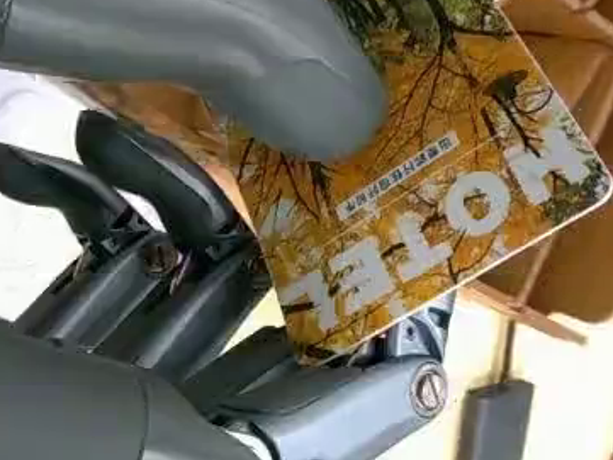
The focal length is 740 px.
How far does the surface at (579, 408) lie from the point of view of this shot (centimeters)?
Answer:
roughly 52.2 cm
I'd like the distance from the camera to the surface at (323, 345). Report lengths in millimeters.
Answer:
roughly 122 mm
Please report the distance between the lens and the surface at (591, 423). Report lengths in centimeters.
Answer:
roughly 53.8 cm
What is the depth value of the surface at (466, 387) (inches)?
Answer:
roughly 17.2 in
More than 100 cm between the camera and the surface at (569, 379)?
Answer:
no
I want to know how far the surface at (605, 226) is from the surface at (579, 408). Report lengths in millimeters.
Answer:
roughly 310 mm
